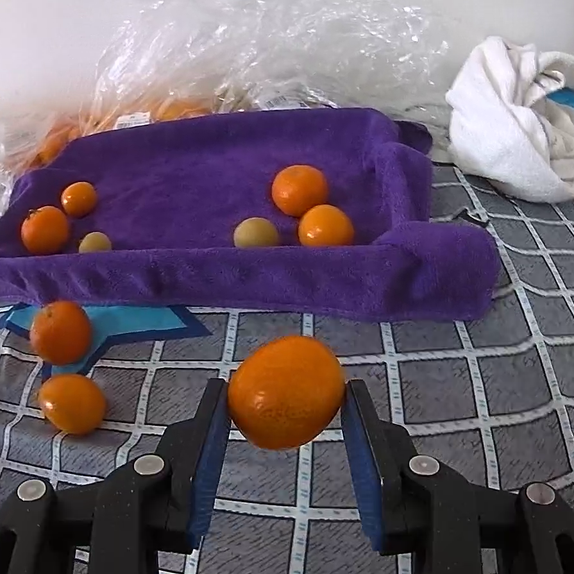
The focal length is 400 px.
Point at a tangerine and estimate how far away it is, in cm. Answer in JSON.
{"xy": [287, 390], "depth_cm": 10.4}
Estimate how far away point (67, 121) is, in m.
0.433
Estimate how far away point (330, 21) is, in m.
0.351
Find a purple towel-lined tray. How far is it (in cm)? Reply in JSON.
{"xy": [176, 185], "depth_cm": 33.3}
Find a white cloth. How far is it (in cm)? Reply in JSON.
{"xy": [515, 138], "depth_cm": 24.5}
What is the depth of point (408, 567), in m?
0.122
